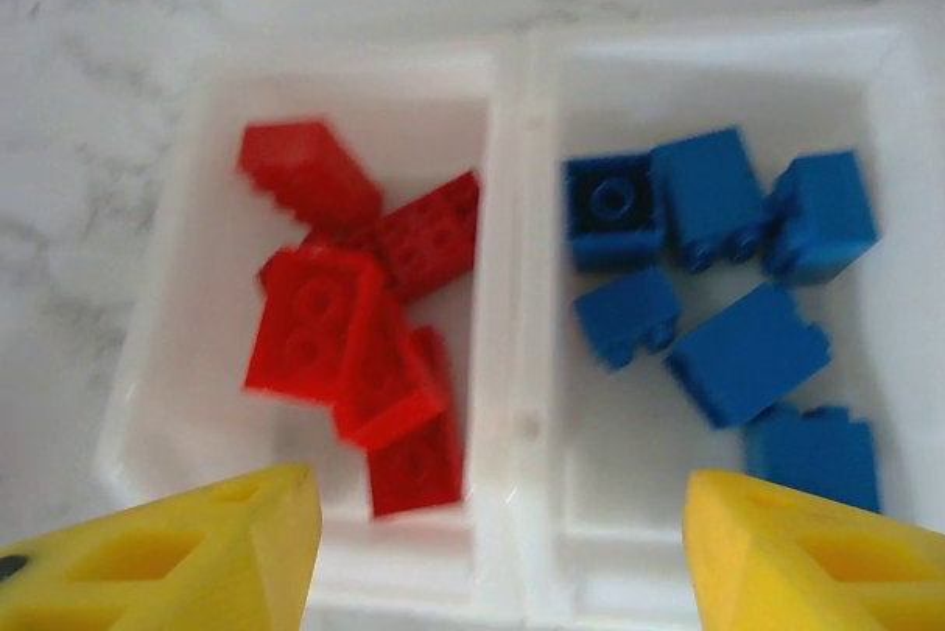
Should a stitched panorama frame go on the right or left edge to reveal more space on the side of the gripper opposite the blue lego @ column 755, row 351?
Left.

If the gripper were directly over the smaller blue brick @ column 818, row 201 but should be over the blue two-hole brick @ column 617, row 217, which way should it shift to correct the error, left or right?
Left.

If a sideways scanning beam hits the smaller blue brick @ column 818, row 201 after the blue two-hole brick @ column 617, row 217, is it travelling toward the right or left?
Right.

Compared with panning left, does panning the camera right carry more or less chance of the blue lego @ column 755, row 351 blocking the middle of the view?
More.

